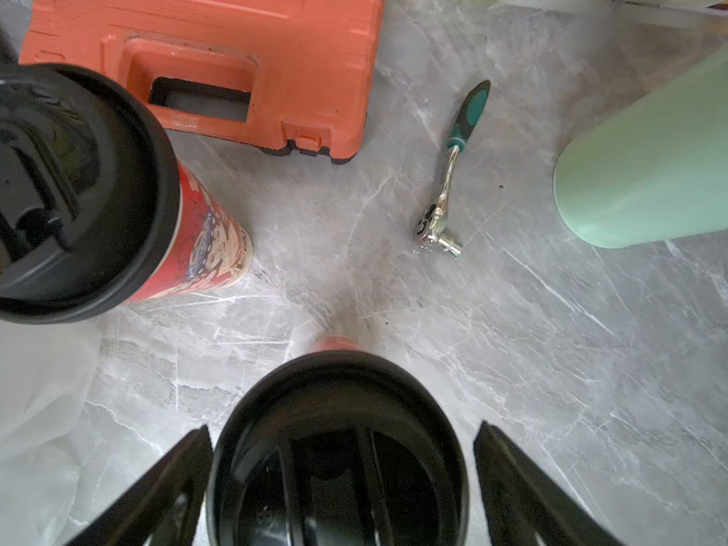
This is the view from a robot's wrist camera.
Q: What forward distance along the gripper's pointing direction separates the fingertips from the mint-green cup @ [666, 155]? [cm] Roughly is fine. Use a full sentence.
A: For the fingertips to be even with the mint-green cup @ [666, 155], the arm must advance 14 centimetres.
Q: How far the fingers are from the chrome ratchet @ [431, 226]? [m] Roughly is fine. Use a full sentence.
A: Measured from the fingertips, the chrome ratchet @ [431, 226] is 0.20 metres away.
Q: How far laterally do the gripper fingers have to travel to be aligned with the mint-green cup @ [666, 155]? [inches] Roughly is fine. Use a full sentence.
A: The side-to-side move that centers the gripper on the mint-green cup @ [666, 155] is 8 inches to the right.
